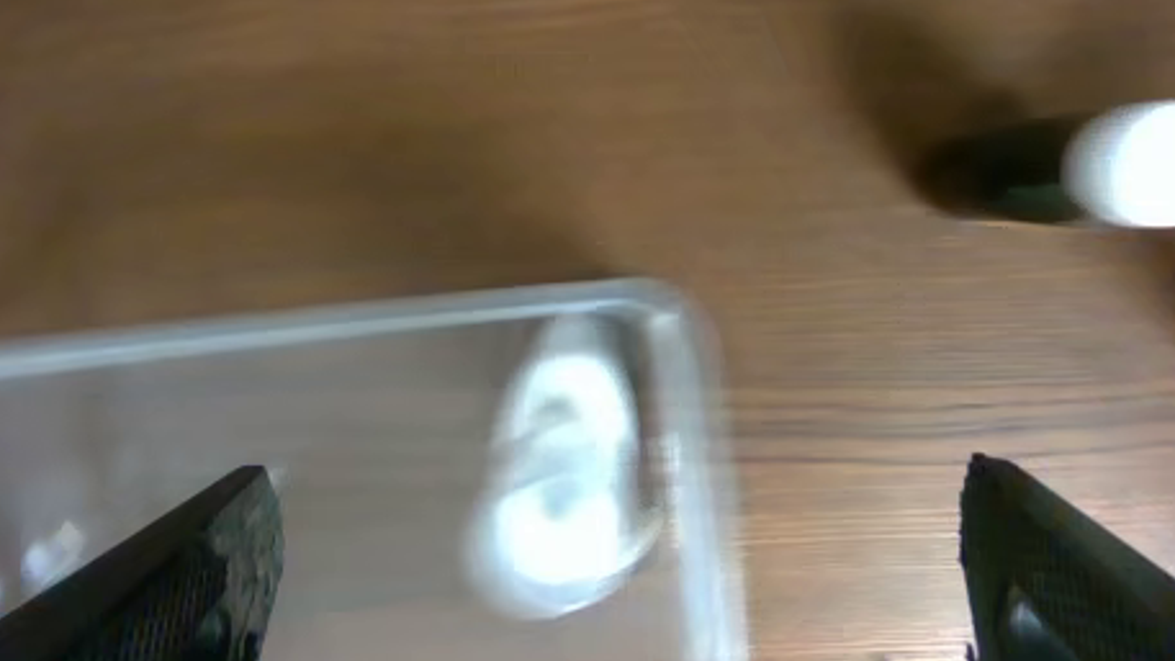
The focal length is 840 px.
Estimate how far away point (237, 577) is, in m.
0.085
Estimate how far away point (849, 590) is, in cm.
30.8
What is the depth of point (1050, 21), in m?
0.301
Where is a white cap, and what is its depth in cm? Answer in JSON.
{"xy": [1166, 158], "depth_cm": 19.3}
